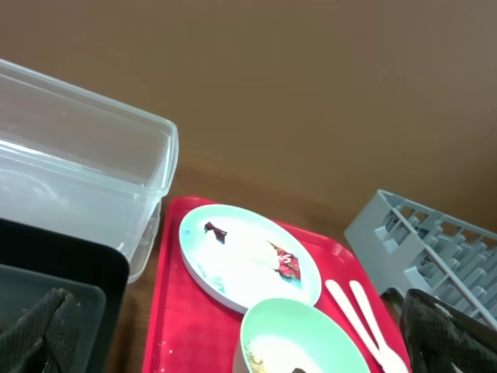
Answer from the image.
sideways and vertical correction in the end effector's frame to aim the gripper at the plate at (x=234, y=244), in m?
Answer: It's 0.008 meters left and 0.177 meters down in the gripper's frame.
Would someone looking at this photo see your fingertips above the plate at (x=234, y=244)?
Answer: No.
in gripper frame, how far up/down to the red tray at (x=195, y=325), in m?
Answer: You'd move 0.177 meters down.
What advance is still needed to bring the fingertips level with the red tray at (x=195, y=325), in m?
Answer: Still 0.149 meters.
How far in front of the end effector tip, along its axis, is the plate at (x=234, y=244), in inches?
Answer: 10.9 inches or so.
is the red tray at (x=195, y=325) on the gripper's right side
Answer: No.
